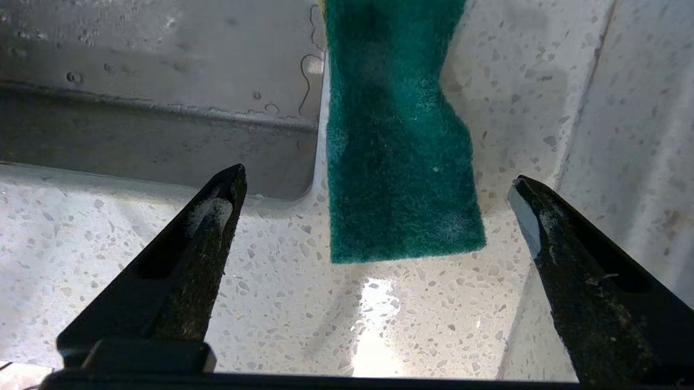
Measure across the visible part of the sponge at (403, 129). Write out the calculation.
True size ≈ 5.2 cm
Edges: (327, 132), (466, 127)
Size in the image = √((466 − 327)² + (132 − 127)²) = 139 px
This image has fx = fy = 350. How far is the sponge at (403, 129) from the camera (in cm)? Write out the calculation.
Distance = focal length × true size ÷ size in the image = 350 × 5.2 ÷ 139 = 13.1 cm
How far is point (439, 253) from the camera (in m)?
0.131
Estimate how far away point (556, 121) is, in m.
0.132
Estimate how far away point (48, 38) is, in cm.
34.0
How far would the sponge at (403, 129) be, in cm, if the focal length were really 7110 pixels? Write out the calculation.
Distance = focal length × true size ÷ size in the image = 7110 × 5.2 ÷ 139 = 266.0 cm
